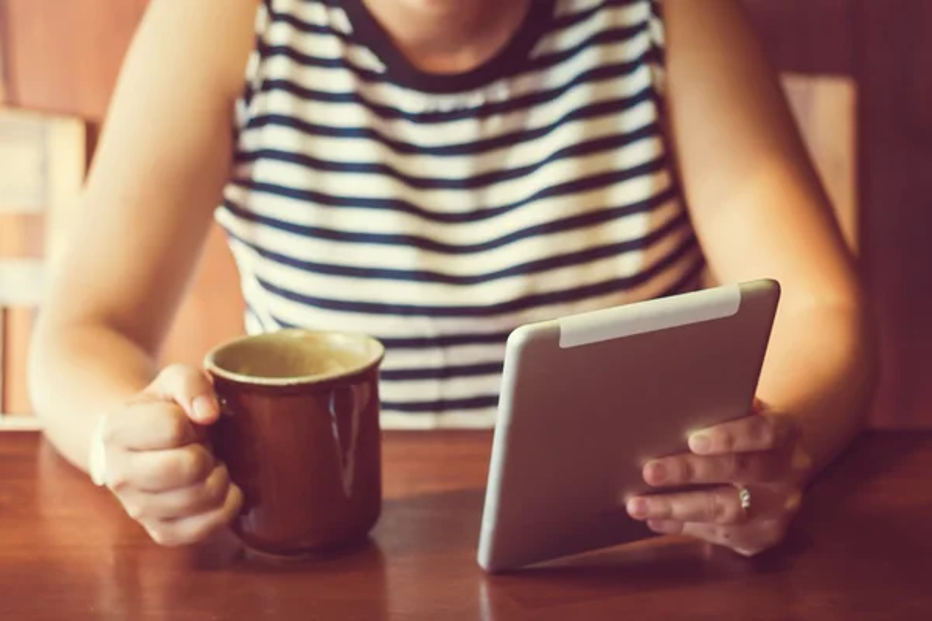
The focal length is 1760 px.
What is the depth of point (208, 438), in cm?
98.7
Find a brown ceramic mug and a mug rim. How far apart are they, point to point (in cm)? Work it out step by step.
Brown ceramic mug: at (300, 438), depth ≈ 95.1 cm
Mug rim: at (294, 379), depth ≈ 94.6 cm
Gap across the image ≈ 3.2 cm
Depth gap = 95.1 − 94.6 = 0.5 cm
Straight-line distance = √(gap across the image² + depth gap²) = √(3.2² + 0.5²) = 3.2 cm
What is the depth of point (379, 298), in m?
1.37
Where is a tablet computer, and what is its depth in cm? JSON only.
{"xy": [612, 413], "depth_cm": 93.2}
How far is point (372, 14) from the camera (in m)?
1.36
